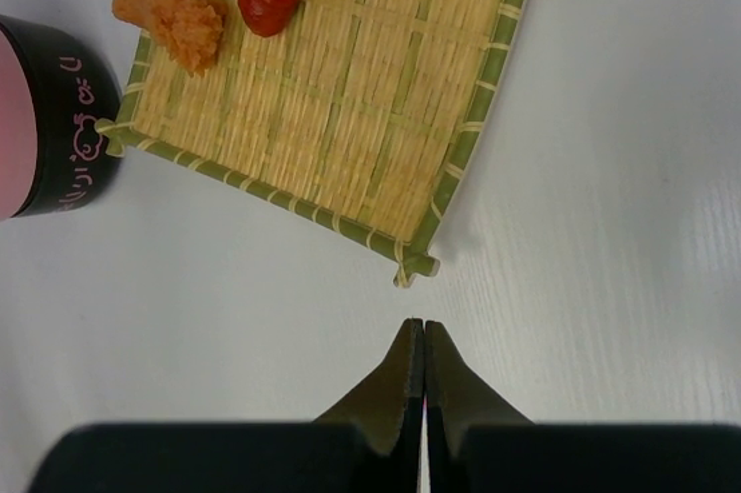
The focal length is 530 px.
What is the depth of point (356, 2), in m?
0.247
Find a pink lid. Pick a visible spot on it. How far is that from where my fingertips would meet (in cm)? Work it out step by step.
Where the fingertips would meet: at (424, 334), depth ≈ 14.9 cm
Pink lid: at (16, 116), depth ≈ 27.4 cm
Ahead = object depth - fingertip depth = 27.4 - 14.9 = 12.5 cm
Right of the fingertips ≈ -21.7 cm
Down from the fingertips ≈ -9.8 cm
Distance = sqrt(ahead^2 + right^2 + down^2) = sqrt(12.5^2 + (-21.7)^2 + (-9.8)^2) = 26.9 cm
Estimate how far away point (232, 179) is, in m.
0.290
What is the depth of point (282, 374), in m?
0.318
